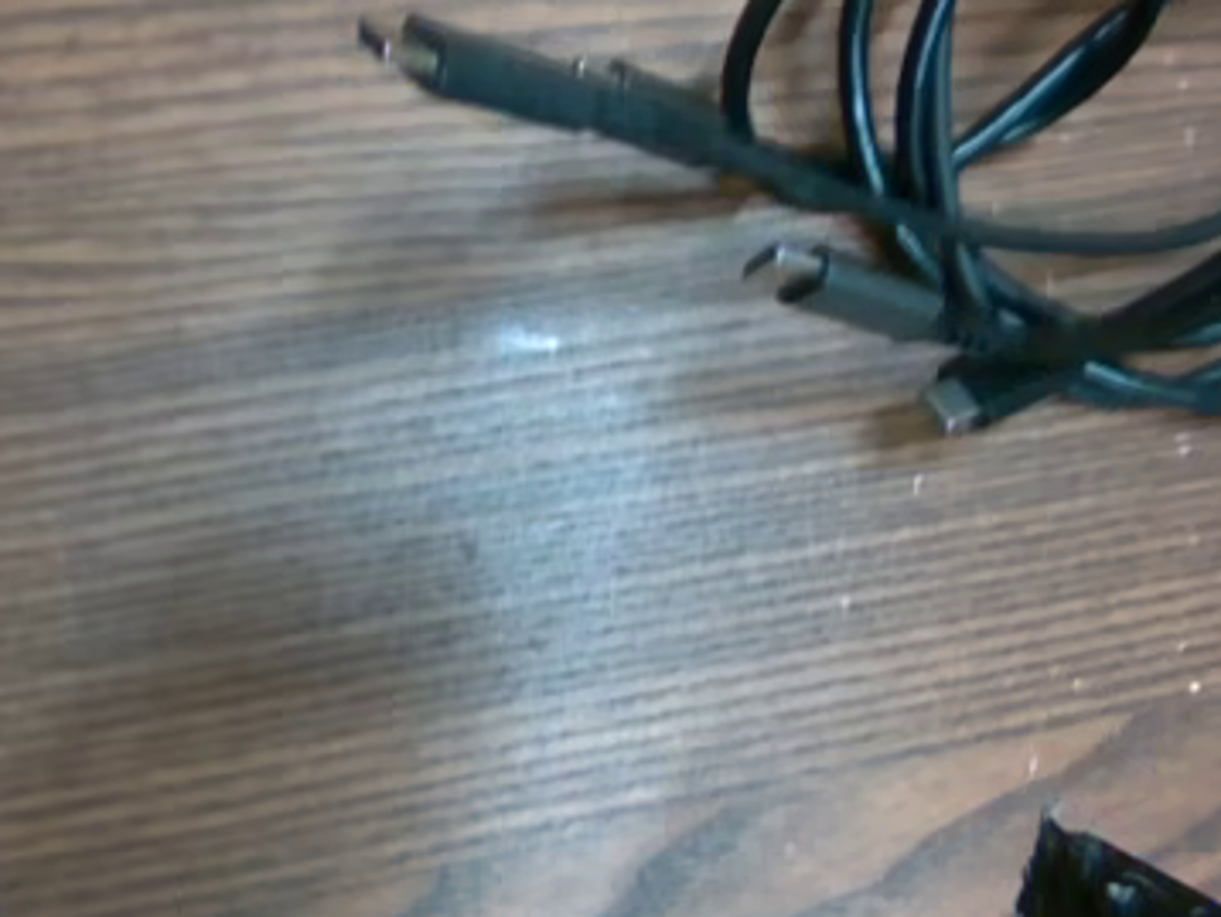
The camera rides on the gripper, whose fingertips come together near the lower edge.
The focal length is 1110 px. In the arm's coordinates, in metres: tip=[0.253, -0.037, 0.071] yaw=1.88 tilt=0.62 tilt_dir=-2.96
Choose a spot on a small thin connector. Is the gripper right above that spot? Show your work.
Small thin connector: at (823, 281)
Where the gripper would land: (450, 780)
Offset right in the image: about 0.046 m
Offset up in the image: about 0.069 m
Image right, in the arm's axes = (cos(yaw), sin(yaw)) = (cos(1.88), sin(1.88)) = (-0.304, 0.953)
Image up, in the arm's axes = (-sin(yaw), cos(yaw)) = (-0.953, -0.304)
Move = offset right * image right + offset up * image up = 0.046 * (-0.304, 0.953) + 0.069 * (-0.953, -0.304) = (-0.080, 0.023) m
Goal = tip + move = (0.253, -0.037) + (-0.080, 0.023) = (0.173, -0.014) m
Distance to move = sqrt((-0.080)^2 + 0.023^2) = 0.083 m
Lined up (within 0.02 m)? 0.083 >= 0.02, so no
